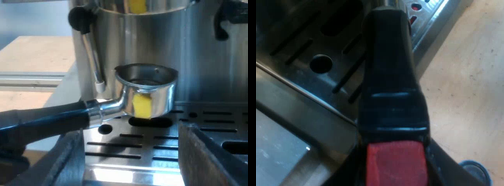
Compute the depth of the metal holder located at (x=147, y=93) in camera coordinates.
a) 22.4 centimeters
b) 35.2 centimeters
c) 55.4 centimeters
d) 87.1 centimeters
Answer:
a
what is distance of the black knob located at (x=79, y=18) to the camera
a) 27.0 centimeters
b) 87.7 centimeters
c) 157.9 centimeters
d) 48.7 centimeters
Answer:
a
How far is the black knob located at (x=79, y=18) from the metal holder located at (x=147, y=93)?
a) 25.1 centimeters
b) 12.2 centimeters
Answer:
b
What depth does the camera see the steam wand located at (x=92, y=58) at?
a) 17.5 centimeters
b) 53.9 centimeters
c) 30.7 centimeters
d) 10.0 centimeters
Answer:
c
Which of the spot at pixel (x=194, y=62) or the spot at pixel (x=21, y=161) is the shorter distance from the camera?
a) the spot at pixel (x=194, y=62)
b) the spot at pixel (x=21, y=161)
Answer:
b
